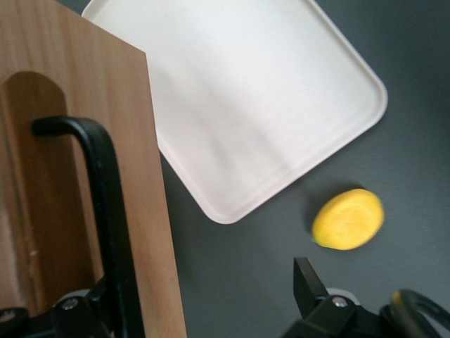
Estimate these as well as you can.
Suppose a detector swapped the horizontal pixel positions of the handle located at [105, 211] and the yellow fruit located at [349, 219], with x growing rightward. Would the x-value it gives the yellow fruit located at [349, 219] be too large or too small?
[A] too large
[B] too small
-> B
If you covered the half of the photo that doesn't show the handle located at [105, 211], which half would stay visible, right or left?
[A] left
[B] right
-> A
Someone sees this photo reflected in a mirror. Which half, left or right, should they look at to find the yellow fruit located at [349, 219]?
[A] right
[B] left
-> B
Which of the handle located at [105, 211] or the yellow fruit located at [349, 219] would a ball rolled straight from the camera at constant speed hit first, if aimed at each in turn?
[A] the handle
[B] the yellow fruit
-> A
